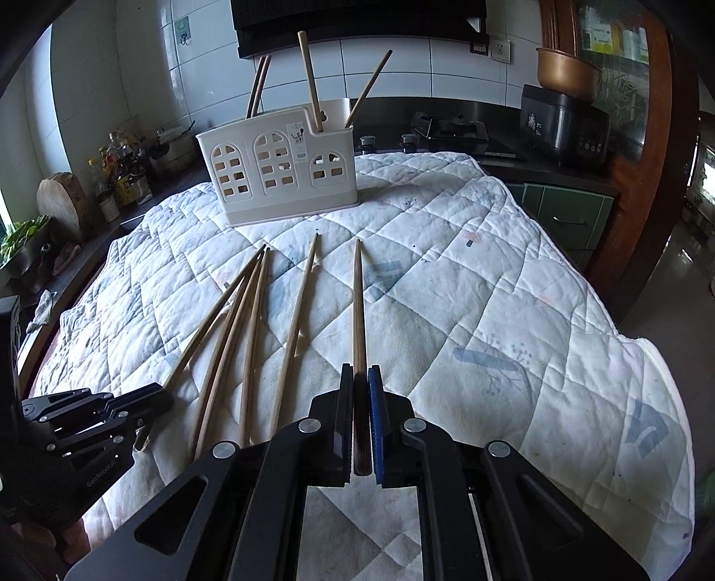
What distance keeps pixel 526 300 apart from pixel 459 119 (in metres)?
0.836

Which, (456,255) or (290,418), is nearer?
(290,418)

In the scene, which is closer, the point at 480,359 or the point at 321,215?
the point at 480,359

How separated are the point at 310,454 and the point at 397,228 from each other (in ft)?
0.903

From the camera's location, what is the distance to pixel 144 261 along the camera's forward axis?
33.8 cm

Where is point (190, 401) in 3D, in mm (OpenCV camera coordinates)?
(-127, 74, 174)

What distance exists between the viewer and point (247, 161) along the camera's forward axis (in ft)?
0.946

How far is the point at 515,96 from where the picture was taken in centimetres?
76.9

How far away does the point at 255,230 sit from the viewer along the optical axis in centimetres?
33.6

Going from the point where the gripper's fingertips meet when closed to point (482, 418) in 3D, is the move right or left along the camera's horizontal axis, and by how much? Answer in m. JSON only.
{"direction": "right", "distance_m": 0.079}

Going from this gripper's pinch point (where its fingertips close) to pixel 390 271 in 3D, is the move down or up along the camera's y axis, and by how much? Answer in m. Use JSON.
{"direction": "up", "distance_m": 0.067}

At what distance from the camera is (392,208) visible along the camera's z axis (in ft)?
1.127

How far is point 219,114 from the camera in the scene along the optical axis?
836mm

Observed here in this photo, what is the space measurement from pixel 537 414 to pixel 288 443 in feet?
0.526

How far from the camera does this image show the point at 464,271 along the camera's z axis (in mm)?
245

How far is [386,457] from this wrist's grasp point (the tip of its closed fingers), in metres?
0.059

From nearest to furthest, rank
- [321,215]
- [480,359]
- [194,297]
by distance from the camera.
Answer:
[480,359]
[194,297]
[321,215]

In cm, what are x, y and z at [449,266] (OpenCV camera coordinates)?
(8.9, -3.6, 25.2)

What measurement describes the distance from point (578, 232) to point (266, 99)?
4.022 feet

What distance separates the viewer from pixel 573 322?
0.189 m

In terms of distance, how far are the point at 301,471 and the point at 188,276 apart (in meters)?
0.299

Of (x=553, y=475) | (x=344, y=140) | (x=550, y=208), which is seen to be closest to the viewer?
(x=553, y=475)

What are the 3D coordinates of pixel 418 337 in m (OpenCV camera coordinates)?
(0.046, 0.025, 0.201)

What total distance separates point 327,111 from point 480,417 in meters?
0.381

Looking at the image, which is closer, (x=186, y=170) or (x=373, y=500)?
(x=373, y=500)

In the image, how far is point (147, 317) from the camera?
244 millimetres

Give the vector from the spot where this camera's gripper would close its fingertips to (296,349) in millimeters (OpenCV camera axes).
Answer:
(-46, -3, 73)
